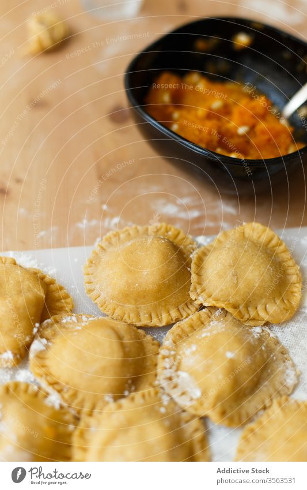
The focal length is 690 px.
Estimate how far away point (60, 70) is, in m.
0.523
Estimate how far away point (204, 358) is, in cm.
36.3
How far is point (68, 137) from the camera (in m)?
0.492
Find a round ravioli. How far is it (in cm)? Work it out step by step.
Position in the image: (223, 367)
Edges: (160, 352), (295, 383)
Apparent size = √((295 - 160)² + (383 - 352)²) = 139 px
Real size ≈ 7.4 cm
Distance from the camera = focal length × real size / apparent size = 690 × 7.4 / 139 = 36.7 cm
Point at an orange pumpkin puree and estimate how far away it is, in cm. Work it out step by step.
Position in the image: (220, 116)
Edges: (149, 90), (303, 145)
Apparent size = √((303 - 149)² + (145 - 90)²) = 164 px
Real size ≈ 11.0 cm
Distance from the camera = focal length × real size / apparent size = 690 × 11.0 / 164 = 46.3 cm
